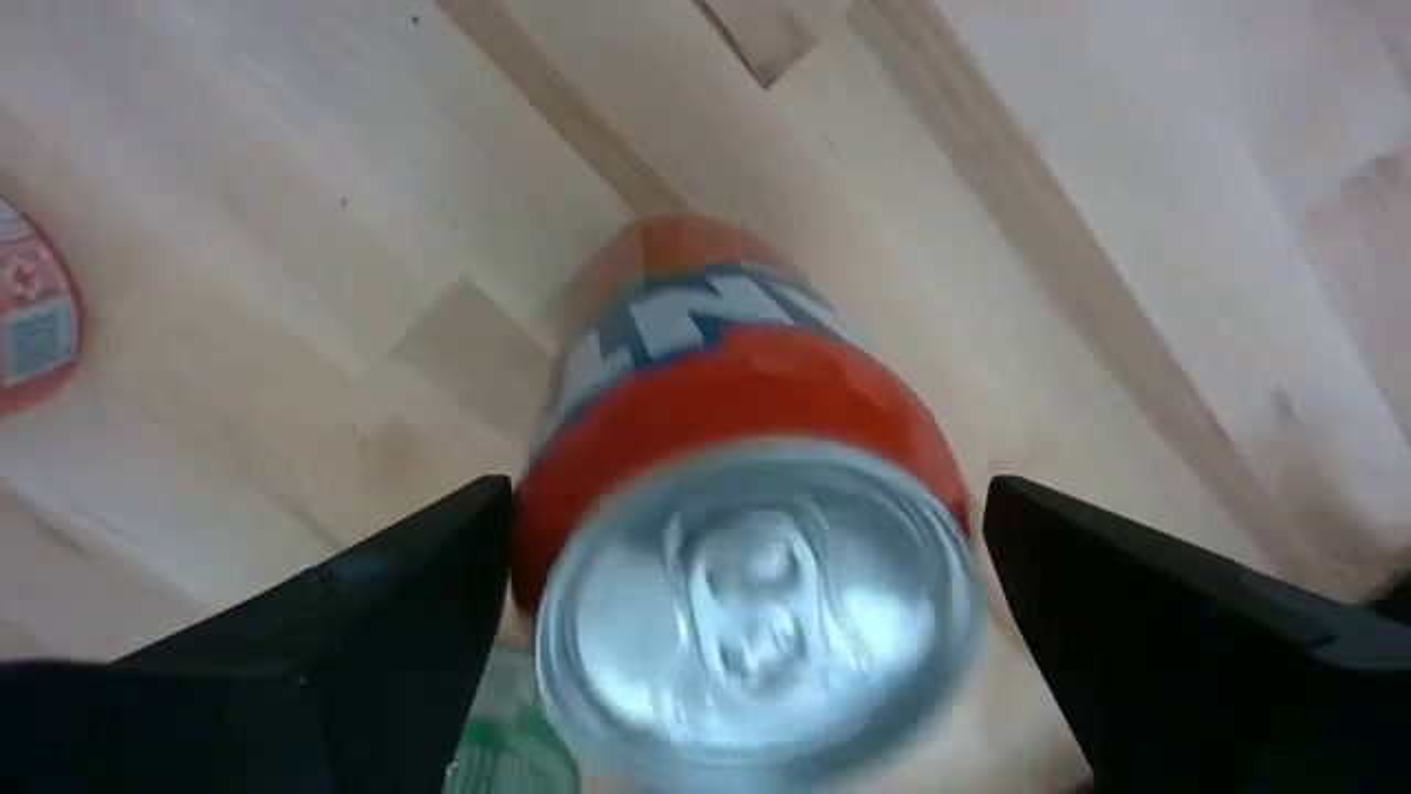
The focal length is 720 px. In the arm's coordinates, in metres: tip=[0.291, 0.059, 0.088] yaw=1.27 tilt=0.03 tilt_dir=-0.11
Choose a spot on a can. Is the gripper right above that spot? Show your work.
Can: at (746, 587)
Going straight down, the gripper lands at: (770, 512)
Error right in the image ≈ -0.005 m
Error up in the image ≈ 0.007 m, ignoring height (the point only appears below the landing spot because of the viewpoint)
Image right, in the arm's axes = (cos(yaw), sin(yaw)) = (cos(1.27), sin(1.27)) = (0.296, 0.955)
Image up, in the arm's axes = (-sin(yaw), cos(yaw)) = (-0.955, 0.296)
Move = error right × image right + error up × image up = -0.005 × (0.296, 0.955) + 0.007 × (-0.955, 0.296) = (-0.008, -0.003) m
Target = tip + move = (0.291, 0.059) + (-0.008, -0.003) = (0.283, 0.056) m
Length of the move = √((-0.008)² + (-0.003)²) = 0.009 m
Lined up (within 0.02 m)? 0.009 < 0.02, so yes
